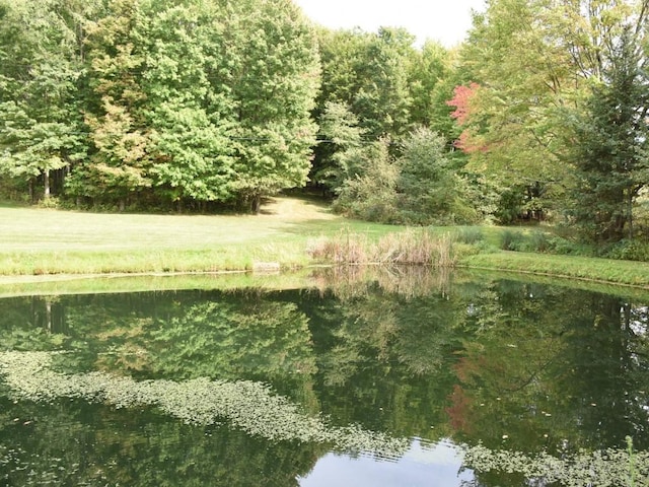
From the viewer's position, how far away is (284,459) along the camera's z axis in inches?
232

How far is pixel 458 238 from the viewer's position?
22438 millimetres

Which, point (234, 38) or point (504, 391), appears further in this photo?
point (234, 38)

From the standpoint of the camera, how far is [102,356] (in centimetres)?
964

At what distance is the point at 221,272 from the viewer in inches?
727

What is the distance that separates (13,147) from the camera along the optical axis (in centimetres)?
3450

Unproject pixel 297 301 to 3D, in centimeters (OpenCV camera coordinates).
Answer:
(-69, 149, 1462)

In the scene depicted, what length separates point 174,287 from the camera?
1599 centimetres

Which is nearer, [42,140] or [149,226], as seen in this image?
[149,226]

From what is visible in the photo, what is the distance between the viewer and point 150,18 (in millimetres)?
33375

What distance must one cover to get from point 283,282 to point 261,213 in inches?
776

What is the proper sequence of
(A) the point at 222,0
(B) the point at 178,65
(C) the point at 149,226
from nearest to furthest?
1. (C) the point at 149,226
2. (B) the point at 178,65
3. (A) the point at 222,0

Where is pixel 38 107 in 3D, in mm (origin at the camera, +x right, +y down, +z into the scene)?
(-17313, -8243, 34531)

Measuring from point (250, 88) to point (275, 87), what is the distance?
1.67 m

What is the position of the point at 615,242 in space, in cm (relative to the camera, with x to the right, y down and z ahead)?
(950, -2, 1869)

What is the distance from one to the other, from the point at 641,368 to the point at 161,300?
10.5m

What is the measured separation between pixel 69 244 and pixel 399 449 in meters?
16.8

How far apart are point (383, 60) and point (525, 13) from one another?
20751mm

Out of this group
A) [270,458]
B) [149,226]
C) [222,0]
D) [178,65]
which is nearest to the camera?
[270,458]

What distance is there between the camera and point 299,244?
20.5 metres

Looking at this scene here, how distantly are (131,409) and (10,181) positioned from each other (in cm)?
3603

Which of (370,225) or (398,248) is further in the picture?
(370,225)

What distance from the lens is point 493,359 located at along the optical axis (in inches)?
384
